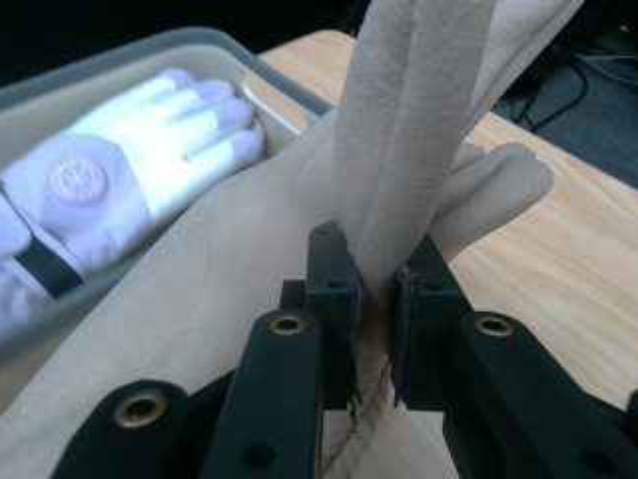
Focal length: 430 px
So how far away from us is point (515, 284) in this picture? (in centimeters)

28.7 centimeters.

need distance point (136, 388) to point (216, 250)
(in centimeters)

5.6 centimeters.

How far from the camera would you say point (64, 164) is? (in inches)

9.7 inches.

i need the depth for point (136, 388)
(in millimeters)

62 millimeters.

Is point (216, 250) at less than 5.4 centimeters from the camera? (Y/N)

N.

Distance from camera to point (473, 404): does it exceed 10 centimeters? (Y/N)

N.

